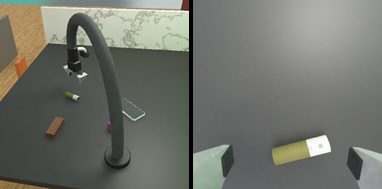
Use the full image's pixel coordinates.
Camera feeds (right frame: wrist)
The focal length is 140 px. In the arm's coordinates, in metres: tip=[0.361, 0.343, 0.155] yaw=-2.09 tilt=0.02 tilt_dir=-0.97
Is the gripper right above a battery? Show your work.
Battery: at (301, 150)
Where the gripper would land: (286, 117)
Gap right in the picture: about 0.018 m
Gap up in the picture: about -0.035 m
Picture right, in the arm's axes = (cos(yaw), sin(yaw)) = (cos(-2.09), sin(-2.09)) = (-0.496, -0.868)
Picture up, in the arm's axes = (-sin(yaw), cos(yaw)) = (0.868, -0.496)
Move = gap right * picture right + gap up * picture up = 0.018 * (-0.496, -0.868) + (-0.035) * (0.868, -0.496) = (-0.039, 0.002) m
Goal = tip + move = (0.361, 0.343) + (-0.039, 0.002) = (0.322, 0.345) m
Length of the move = sqrt((-0.039)^2 + 0.002^2) = 0.039 m
Lined up (within 0.02 m)? 0.039 >= 0.02, so no
